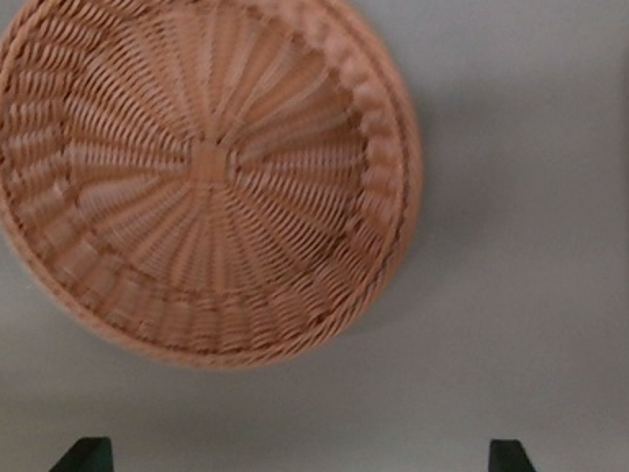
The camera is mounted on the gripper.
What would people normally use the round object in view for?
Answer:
It is normally used for holding or serving things such as bread or fruit.
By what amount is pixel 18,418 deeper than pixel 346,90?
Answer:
About 14.2cm.
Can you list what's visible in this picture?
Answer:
A woven basket, a grey surface and two dark gripper tips.
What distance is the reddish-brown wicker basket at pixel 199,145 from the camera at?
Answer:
About 46.0cm.
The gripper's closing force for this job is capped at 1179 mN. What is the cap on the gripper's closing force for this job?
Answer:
The closing force is capped at 1179 mN.
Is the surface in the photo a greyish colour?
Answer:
Yes, the surface is a plain grey.
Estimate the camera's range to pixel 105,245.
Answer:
About 49.3cm.
